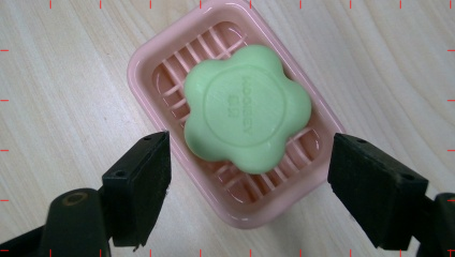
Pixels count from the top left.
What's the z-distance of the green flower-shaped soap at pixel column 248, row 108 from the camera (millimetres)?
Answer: In camera coordinates, the green flower-shaped soap at pixel column 248, row 108 has a depth of 110 mm.
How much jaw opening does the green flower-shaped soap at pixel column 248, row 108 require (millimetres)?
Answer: To fit around the green flower-shaped soap at pixel column 248, row 108, the fingers should spread 59 mm.
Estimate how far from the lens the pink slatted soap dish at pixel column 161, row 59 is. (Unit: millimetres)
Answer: The camera is separated from the pink slatted soap dish at pixel column 161, row 59 by 138 mm.
